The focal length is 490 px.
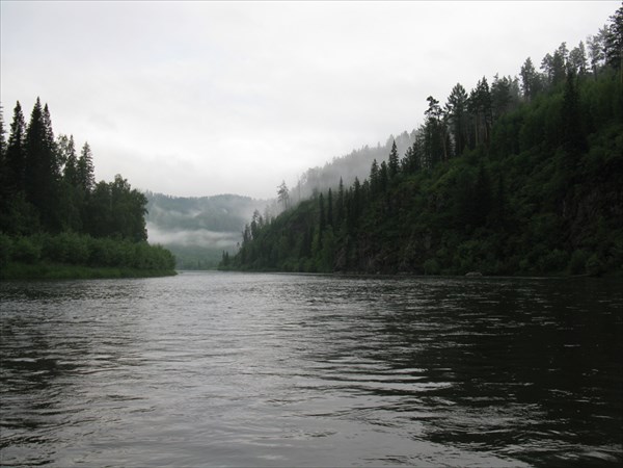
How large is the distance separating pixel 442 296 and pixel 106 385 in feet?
122

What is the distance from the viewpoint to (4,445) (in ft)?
30.3

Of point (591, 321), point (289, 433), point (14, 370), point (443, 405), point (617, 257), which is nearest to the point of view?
point (289, 433)

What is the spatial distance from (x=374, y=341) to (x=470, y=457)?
13195 millimetres

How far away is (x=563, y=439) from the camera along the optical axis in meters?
9.28

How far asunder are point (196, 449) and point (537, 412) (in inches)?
295

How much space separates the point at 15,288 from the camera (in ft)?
194

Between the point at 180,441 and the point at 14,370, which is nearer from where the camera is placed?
the point at 180,441

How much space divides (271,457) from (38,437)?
4855 millimetres

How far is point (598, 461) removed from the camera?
8.23 m

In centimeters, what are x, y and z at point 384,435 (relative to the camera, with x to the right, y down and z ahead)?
(147, 403, 975)

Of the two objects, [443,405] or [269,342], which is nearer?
[443,405]

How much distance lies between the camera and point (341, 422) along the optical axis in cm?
1055

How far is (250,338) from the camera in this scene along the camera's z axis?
23.2m

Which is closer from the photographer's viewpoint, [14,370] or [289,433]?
[289,433]

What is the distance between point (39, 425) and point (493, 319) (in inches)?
943

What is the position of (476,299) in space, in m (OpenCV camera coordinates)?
(14.49, 5.71, 42.78)

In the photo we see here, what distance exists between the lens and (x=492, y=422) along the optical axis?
1032 cm

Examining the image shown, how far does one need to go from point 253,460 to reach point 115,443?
2.92 m

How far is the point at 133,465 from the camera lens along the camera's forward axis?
838 cm

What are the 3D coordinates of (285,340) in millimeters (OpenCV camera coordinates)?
(-1220, 4903, 22391)

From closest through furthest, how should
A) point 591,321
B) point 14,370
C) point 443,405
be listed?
point 443,405 → point 14,370 → point 591,321

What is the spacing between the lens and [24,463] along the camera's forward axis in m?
8.43
